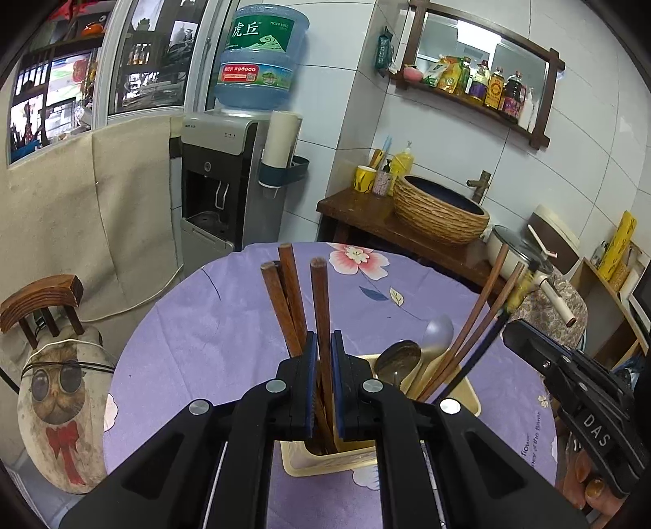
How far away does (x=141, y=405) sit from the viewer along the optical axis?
0.686ft

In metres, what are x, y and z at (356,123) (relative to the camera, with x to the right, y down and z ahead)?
(0.118, -0.568, 0.816)

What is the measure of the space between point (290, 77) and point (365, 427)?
0.902 m

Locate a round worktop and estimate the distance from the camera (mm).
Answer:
(228, 326), 341 mm

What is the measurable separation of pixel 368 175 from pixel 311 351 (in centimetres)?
102.0

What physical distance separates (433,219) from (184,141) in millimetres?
871

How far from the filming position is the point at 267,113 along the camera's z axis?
65.1 centimetres

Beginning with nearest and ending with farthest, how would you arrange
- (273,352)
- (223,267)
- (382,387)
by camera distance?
(382,387), (273,352), (223,267)

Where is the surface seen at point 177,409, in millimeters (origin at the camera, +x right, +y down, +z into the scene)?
(-174, 160, 225)

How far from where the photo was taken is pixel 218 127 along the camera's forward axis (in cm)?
59.2

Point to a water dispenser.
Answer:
(228, 163)

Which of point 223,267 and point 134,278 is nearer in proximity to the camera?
point 223,267

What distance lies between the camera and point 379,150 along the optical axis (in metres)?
1.020

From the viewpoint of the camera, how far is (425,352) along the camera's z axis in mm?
189

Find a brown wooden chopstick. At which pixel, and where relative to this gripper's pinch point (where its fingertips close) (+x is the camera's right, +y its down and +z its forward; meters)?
(322,309), offset (-0.001, -0.017, -0.008)

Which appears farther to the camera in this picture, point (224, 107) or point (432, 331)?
point (224, 107)

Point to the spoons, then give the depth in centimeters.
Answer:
(411, 358), 16.7 centimeters

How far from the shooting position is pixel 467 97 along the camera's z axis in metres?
0.708

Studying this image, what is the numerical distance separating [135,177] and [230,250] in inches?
17.28

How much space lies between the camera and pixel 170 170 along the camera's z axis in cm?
72.8

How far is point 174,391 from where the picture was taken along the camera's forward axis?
242 mm
